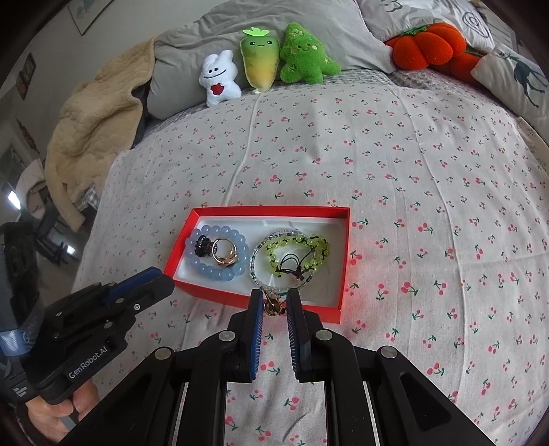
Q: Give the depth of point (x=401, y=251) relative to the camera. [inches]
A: 7.6 inches
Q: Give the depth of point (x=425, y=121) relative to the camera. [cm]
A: 25.8 centimetres
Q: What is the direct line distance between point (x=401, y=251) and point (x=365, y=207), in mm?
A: 68 millimetres
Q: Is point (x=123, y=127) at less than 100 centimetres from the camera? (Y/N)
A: Y
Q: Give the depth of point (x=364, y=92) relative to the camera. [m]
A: 0.315 metres
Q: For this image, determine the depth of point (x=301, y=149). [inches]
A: 12.2 inches
